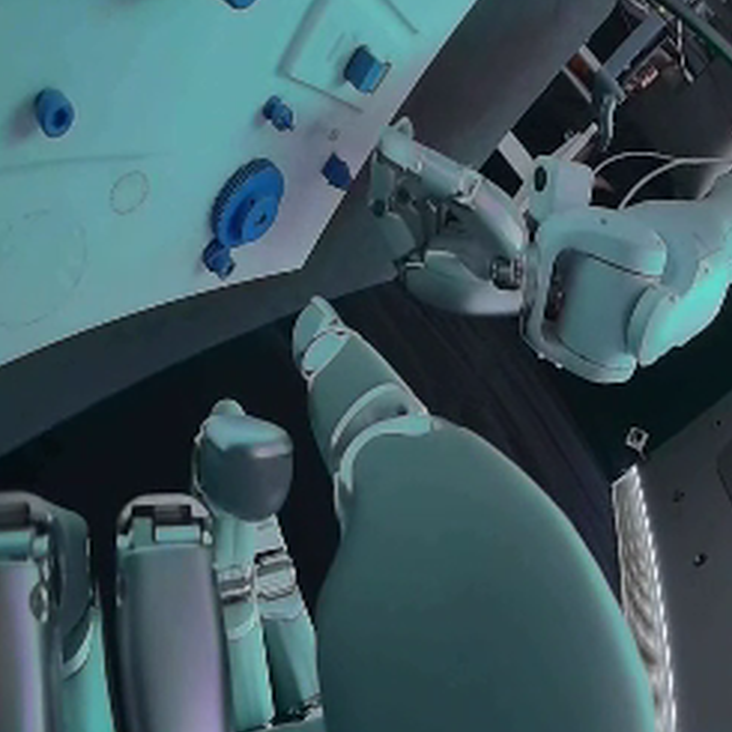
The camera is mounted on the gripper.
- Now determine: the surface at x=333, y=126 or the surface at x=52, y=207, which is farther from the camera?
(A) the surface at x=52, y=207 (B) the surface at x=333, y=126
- B
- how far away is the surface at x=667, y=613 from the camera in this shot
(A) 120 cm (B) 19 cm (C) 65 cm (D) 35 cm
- A
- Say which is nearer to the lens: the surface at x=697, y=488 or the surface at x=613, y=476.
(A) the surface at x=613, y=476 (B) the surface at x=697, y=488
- B
